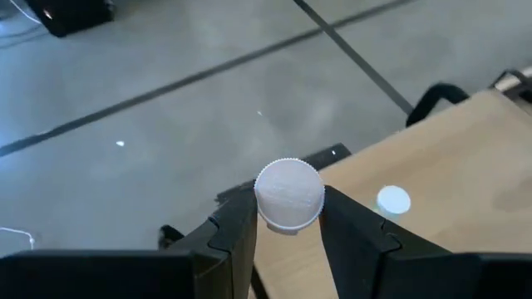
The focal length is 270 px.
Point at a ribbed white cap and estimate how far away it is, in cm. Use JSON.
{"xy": [288, 193], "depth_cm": 10.0}
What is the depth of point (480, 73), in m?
1.660
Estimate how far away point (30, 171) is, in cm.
152.1
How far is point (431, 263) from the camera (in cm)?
4.5
